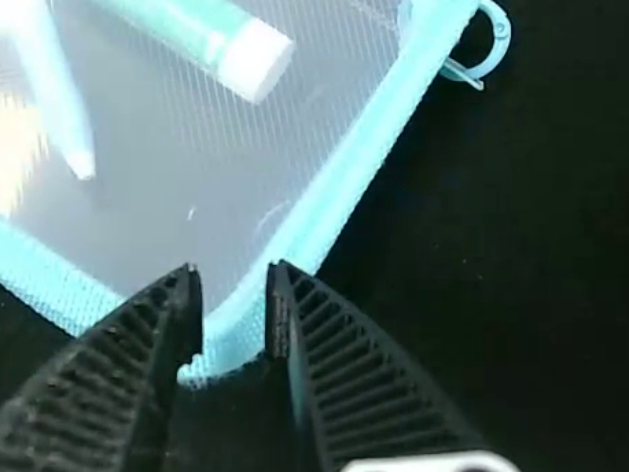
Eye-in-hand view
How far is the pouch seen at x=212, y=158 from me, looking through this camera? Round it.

7 inches

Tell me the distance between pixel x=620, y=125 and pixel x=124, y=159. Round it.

6 inches

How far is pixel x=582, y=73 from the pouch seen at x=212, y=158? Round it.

5 inches

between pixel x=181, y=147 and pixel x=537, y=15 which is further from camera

pixel x=537, y=15

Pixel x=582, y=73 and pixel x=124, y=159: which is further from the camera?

pixel x=582, y=73

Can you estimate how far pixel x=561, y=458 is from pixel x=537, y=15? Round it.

5 inches

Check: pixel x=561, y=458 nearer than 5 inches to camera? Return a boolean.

false

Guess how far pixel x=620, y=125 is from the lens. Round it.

8 inches

